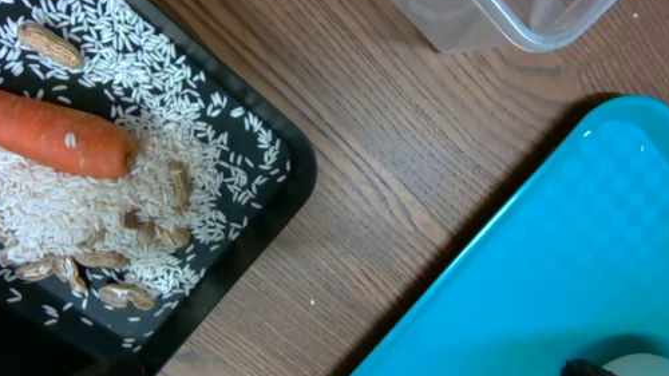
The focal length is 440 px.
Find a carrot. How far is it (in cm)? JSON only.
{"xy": [67, 139], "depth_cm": 19.6}
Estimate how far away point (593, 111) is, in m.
0.263
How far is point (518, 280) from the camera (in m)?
0.292
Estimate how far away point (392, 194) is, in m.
0.265
